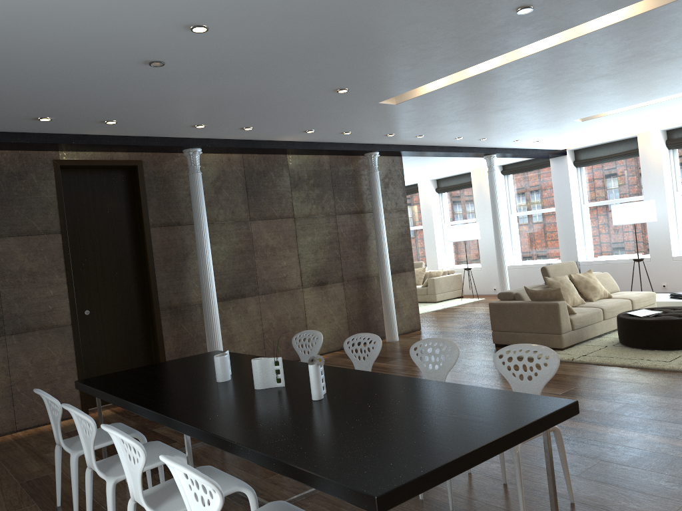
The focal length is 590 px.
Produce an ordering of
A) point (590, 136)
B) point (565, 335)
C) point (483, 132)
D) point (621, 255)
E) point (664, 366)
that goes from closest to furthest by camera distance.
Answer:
point (664, 366) → point (565, 335) → point (483, 132) → point (590, 136) → point (621, 255)

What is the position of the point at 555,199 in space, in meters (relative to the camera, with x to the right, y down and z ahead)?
(4.53, -1.18, 12.50)

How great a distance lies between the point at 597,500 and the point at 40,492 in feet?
12.2

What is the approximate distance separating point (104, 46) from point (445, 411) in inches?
124

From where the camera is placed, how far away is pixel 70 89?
468 centimetres

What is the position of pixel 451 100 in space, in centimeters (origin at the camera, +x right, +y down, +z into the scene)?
(122, -172, 653)

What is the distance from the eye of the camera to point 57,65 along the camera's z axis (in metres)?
4.13

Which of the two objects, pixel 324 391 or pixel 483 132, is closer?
pixel 324 391

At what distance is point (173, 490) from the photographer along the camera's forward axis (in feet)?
9.33

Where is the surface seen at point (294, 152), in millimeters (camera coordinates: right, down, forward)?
(-642, -1428, 8196)

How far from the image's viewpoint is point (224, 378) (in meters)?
3.82

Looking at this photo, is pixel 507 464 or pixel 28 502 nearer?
pixel 507 464

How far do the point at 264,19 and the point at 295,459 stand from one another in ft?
8.96

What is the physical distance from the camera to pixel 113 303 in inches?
273

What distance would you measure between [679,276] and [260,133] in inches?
323

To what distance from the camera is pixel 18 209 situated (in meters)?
6.17

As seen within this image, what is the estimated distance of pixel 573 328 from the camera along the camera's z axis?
278 inches

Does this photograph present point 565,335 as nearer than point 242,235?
Yes

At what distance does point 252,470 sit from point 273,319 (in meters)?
3.88

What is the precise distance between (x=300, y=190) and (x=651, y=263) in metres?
7.03

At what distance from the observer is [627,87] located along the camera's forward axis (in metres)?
6.89

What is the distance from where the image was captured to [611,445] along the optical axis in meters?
3.93

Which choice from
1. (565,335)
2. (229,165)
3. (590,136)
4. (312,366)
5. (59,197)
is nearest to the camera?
(312,366)
